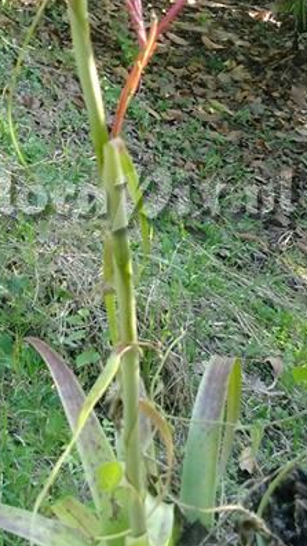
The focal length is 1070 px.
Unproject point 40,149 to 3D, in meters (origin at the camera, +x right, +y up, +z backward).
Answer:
(-0.38, 0.41, -3.55)

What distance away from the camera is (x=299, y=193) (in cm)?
438

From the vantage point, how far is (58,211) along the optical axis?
3.14 m

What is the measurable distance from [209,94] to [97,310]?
2.37 m

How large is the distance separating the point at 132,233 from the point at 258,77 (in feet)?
7.52

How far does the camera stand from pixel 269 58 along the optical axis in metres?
5.43

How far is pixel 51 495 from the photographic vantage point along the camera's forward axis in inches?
87.7

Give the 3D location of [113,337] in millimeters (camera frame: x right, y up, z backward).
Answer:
(-52, -83, -1397)

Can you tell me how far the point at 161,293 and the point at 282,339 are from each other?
37cm

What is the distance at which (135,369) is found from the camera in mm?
1230

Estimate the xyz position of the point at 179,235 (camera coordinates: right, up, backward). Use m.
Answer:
(0.08, 0.12, -3.49)

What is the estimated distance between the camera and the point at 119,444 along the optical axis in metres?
1.55

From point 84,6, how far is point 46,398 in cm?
158

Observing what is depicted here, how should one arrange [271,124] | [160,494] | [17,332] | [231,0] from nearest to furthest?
[160,494], [17,332], [271,124], [231,0]

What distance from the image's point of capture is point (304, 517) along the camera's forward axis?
4.77 ft

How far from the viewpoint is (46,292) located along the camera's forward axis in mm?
2787

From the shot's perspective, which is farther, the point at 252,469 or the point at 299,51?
the point at 299,51

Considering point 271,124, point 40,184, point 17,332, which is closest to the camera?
point 17,332

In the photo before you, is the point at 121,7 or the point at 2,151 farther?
the point at 121,7

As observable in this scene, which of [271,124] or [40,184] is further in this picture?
[271,124]

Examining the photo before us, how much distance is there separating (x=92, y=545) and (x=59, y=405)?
3.35ft

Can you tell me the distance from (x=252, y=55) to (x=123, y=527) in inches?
167

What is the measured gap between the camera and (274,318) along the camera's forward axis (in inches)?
123
